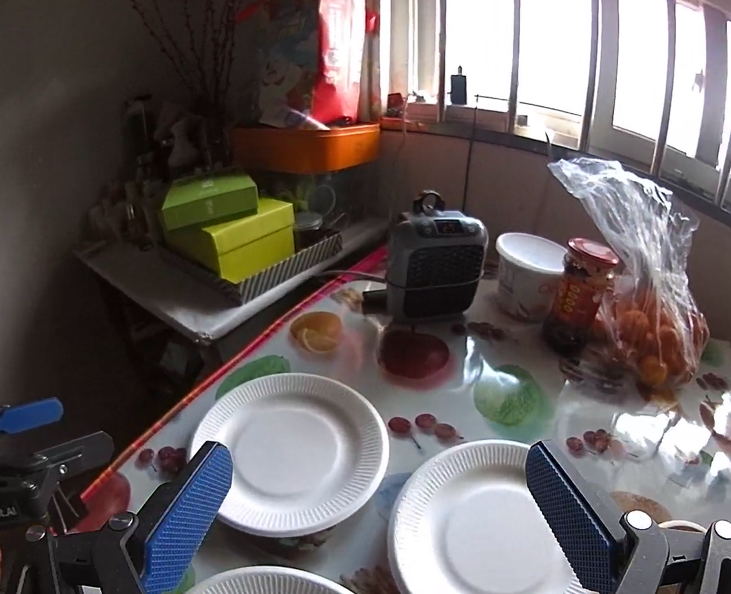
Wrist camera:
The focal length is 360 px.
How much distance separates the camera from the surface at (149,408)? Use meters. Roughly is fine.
about 1.01 meters
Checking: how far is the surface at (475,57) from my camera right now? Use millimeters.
about 555 millimeters
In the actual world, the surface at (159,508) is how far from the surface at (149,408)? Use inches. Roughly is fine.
about 47 inches
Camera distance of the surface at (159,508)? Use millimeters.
about 64 millimeters
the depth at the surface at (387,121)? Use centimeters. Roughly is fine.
about 69 centimeters
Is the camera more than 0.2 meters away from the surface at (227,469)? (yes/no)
no
